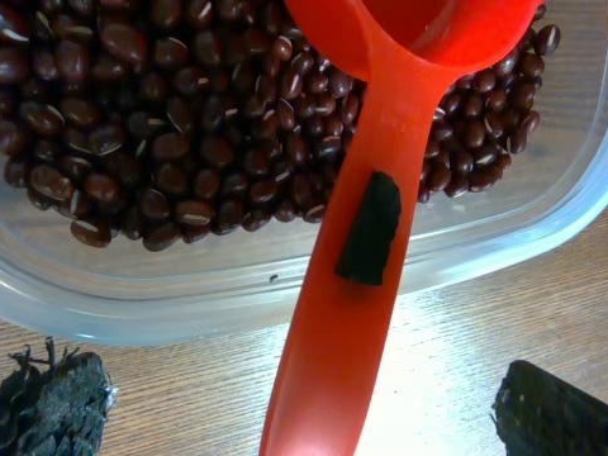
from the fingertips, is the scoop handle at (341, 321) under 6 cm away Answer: Yes.
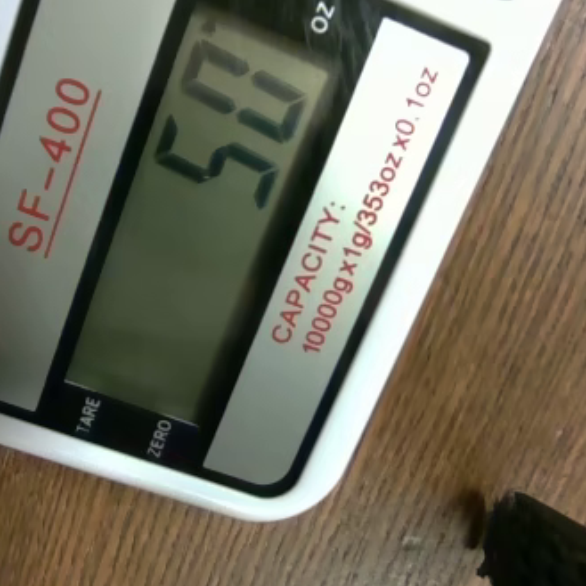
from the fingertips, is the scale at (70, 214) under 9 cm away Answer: Yes.
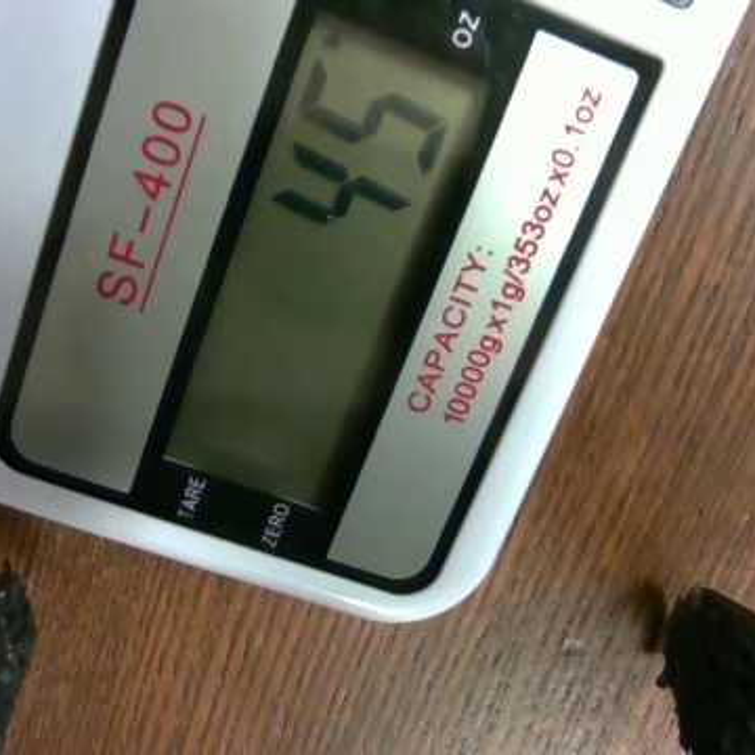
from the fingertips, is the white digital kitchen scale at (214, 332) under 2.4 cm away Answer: No.
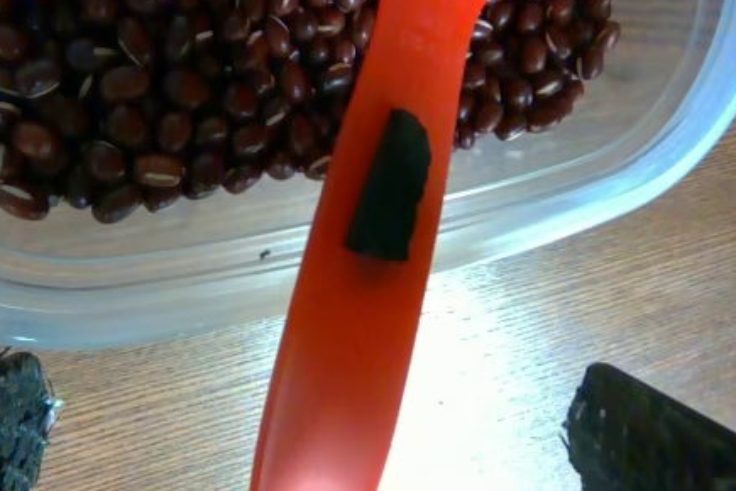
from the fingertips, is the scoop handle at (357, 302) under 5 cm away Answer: Yes.
